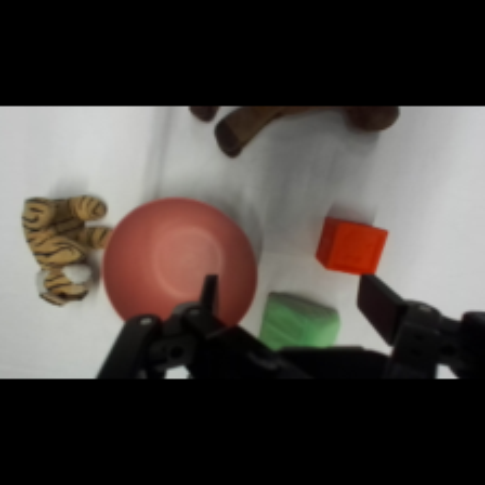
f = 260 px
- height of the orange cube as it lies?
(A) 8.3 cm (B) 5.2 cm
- (B)
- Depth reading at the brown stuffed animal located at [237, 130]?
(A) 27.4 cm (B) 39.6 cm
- (A)
